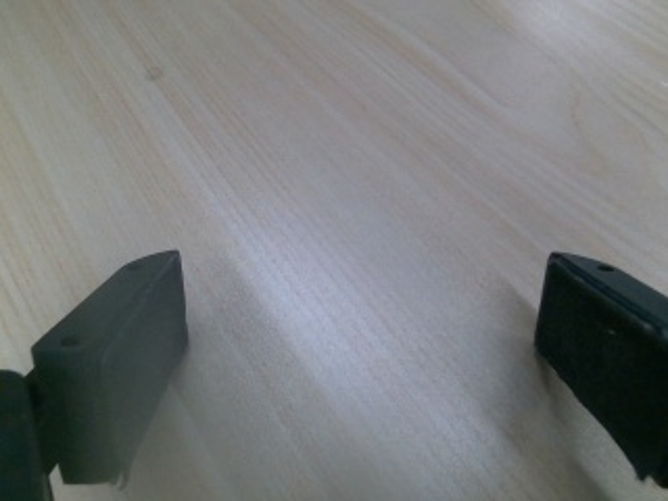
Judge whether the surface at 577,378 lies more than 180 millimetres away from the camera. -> No
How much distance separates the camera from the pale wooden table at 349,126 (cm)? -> 13.5 centimetres
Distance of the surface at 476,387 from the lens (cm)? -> 9.9 centimetres
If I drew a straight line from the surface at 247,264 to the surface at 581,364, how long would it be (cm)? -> 7.4 centimetres
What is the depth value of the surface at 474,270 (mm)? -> 113 millimetres
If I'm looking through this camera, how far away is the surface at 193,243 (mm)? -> 116 millimetres
